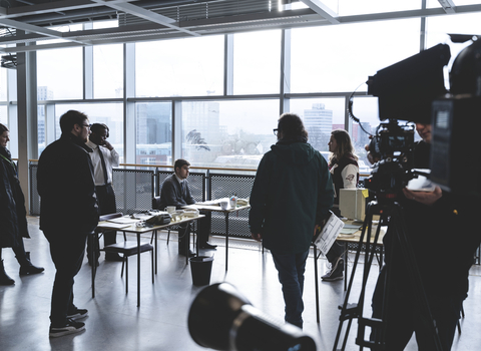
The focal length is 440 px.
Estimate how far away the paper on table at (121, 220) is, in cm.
428.9
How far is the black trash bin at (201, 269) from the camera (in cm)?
432.4
